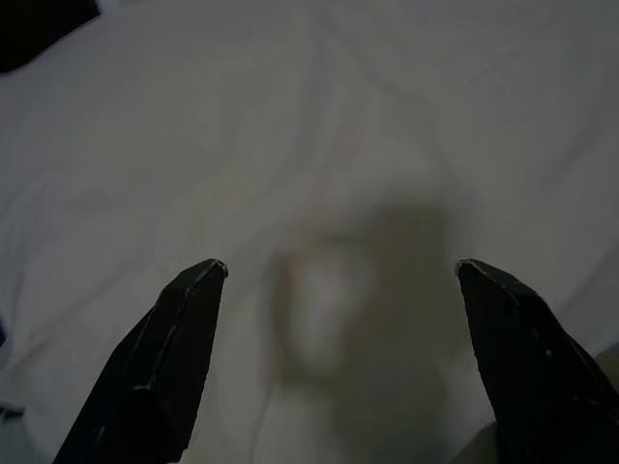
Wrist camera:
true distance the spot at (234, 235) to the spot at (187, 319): 0.122 metres
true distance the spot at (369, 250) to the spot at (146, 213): 0.125 metres
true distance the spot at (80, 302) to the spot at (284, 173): 0.137 metres
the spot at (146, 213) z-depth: 0.219 metres
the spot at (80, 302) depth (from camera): 0.222 metres
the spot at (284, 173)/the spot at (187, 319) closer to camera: The spot at (187, 319)
